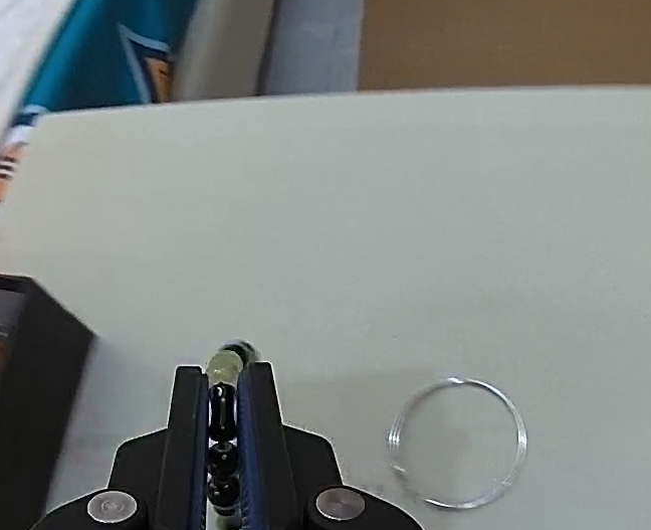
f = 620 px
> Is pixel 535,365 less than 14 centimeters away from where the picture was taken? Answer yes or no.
No
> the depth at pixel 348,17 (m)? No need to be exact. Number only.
1.01
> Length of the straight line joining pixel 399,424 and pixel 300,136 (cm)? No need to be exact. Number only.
15
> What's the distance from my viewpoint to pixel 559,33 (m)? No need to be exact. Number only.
0.90
